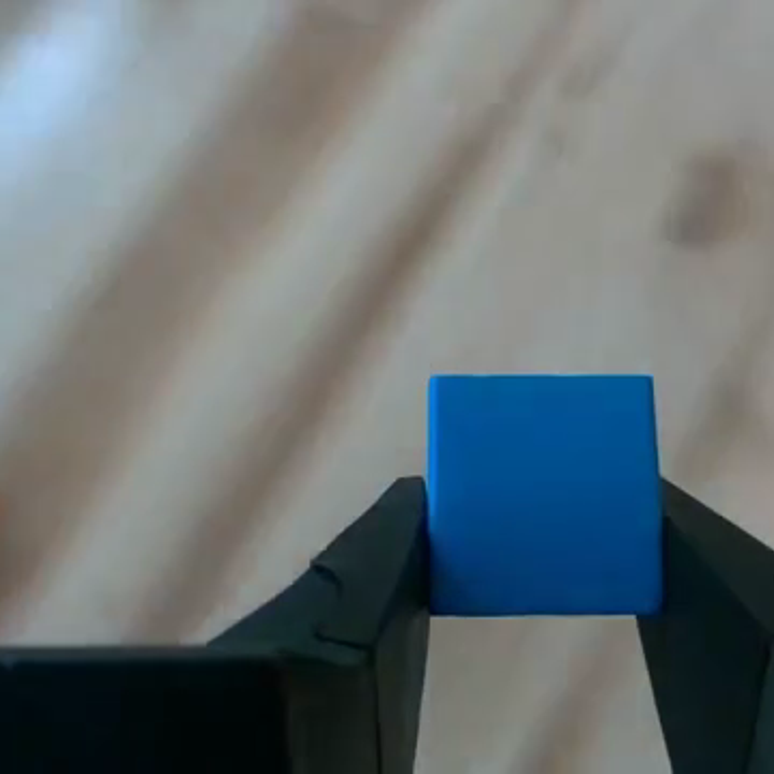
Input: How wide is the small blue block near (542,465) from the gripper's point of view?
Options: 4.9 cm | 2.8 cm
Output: 2.8 cm
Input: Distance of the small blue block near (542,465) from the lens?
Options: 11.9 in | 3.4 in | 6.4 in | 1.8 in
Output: 3.4 in
